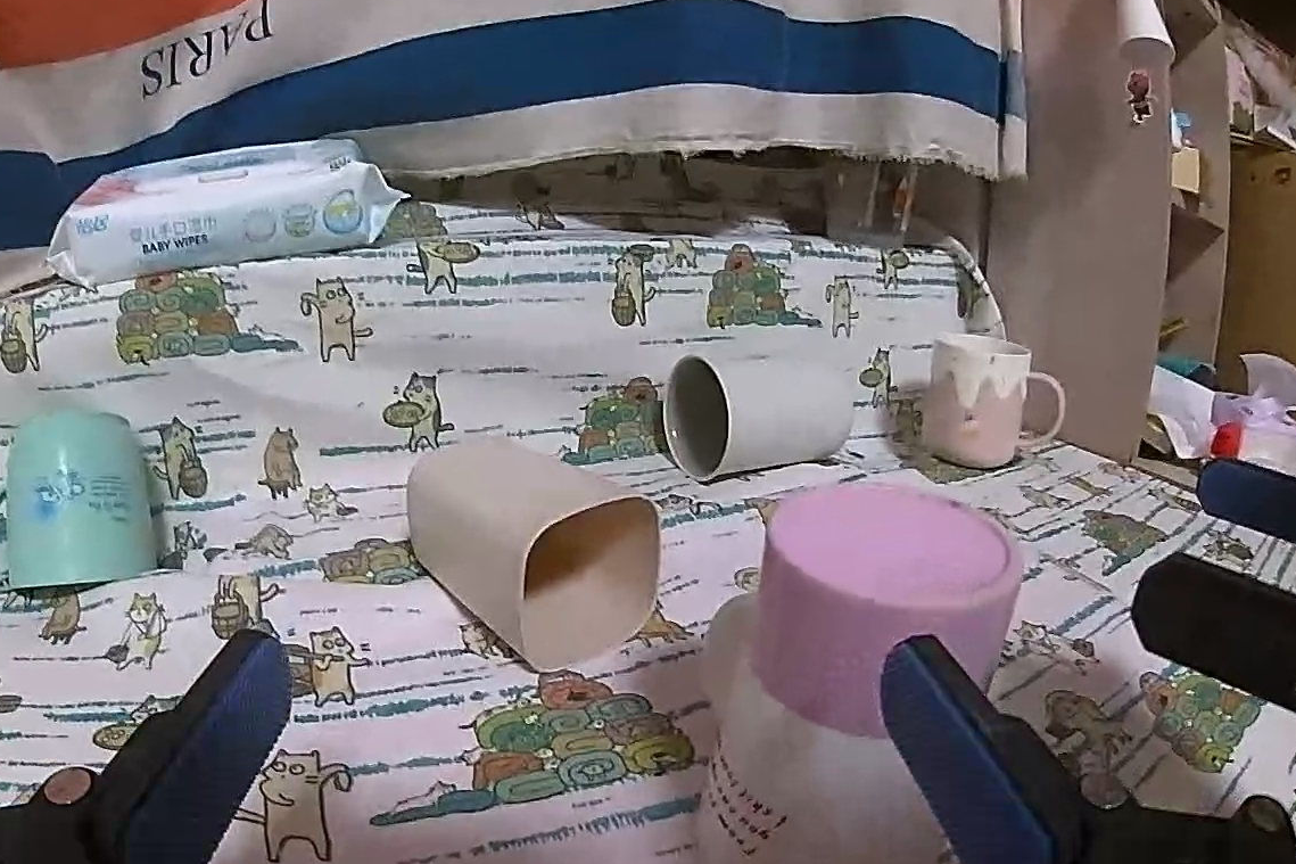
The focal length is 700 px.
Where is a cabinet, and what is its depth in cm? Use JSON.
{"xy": [1109, 244], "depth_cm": 47.1}
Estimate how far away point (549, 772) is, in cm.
21.4
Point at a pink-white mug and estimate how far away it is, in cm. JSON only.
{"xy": [984, 403], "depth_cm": 45.7}
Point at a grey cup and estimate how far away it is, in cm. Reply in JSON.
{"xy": [757, 420], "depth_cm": 42.4}
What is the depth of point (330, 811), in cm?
19.0
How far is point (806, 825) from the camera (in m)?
0.142
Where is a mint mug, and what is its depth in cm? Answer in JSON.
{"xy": [74, 511], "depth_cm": 27.8}
